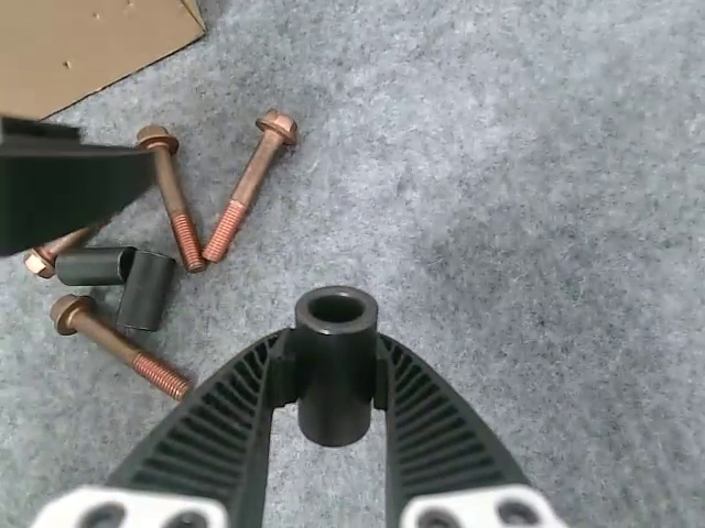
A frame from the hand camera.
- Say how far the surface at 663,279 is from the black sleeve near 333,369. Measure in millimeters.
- I get 151 millimeters.
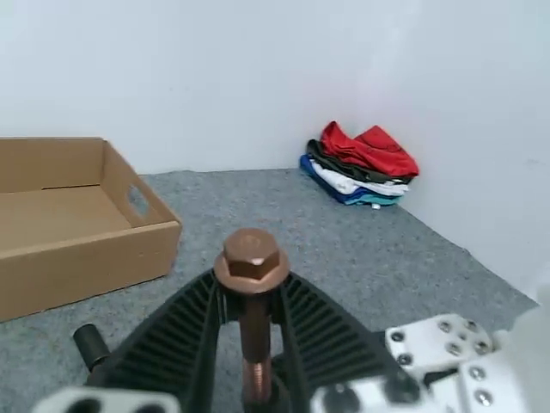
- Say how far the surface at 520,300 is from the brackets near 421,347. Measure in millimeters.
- I get 560 millimeters.
